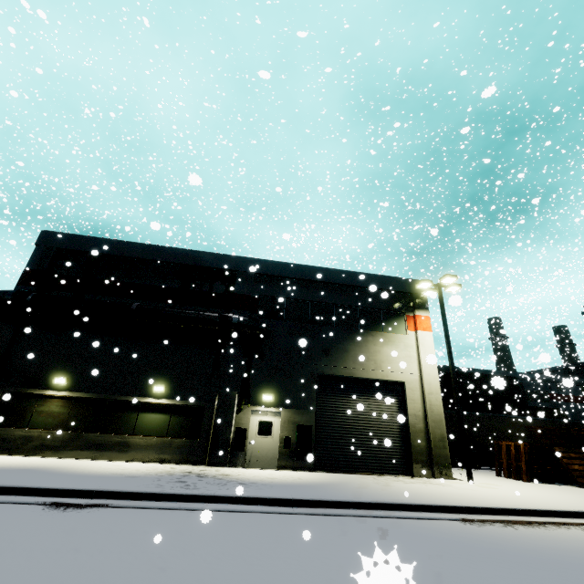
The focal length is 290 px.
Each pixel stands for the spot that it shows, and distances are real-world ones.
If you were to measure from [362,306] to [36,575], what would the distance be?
16157 mm

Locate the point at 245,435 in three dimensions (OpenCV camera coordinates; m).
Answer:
(-2.23, 6.81, 13.83)

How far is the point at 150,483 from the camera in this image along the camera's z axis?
27.9 ft

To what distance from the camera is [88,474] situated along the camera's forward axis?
9.15 metres

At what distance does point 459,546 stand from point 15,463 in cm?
1368

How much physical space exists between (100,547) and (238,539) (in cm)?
230

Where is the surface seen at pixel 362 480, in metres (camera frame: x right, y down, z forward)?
(2.82, 7.53, 11.66)

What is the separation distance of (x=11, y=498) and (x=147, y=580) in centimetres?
547

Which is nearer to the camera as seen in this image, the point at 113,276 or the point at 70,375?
the point at 70,375

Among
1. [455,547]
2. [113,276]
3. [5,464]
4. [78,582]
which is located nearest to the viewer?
[78,582]

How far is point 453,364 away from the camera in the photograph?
1505cm

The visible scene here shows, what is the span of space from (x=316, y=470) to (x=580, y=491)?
38.2ft

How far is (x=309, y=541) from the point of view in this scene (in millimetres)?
5684

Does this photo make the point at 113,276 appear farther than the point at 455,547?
Yes

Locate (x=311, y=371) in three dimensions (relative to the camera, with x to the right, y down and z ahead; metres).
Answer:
(1.06, 4.30, 15.71)

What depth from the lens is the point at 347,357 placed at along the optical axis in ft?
53.6

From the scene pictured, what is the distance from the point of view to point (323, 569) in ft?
15.0

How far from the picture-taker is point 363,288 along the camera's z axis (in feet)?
60.0

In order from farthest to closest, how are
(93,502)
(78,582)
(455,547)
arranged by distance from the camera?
(93,502) → (455,547) → (78,582)

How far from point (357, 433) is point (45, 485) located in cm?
1255

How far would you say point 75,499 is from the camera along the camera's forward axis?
23.2 ft

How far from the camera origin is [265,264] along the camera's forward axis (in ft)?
58.0

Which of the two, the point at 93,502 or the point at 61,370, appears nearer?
the point at 93,502
